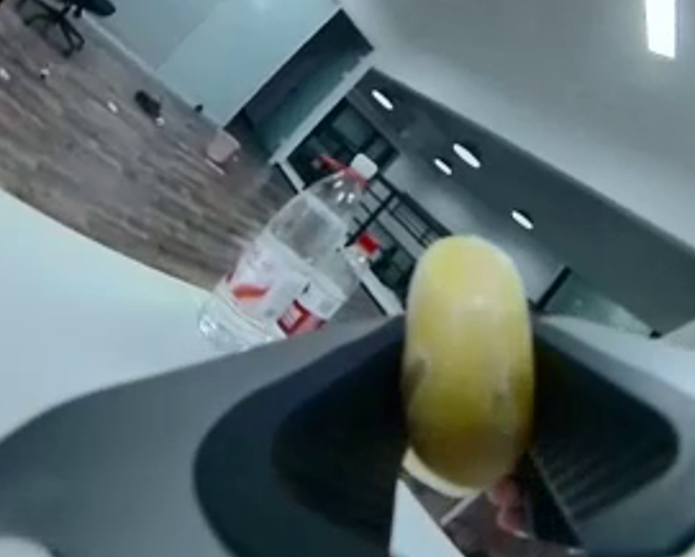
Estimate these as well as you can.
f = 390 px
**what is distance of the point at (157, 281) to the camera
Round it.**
About 55cm.

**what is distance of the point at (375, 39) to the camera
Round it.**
About 488cm.

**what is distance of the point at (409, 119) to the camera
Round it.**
About 541cm.

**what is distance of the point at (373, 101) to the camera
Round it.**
About 536cm.

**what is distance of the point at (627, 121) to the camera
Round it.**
About 269cm.

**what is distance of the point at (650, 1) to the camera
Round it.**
About 128cm.

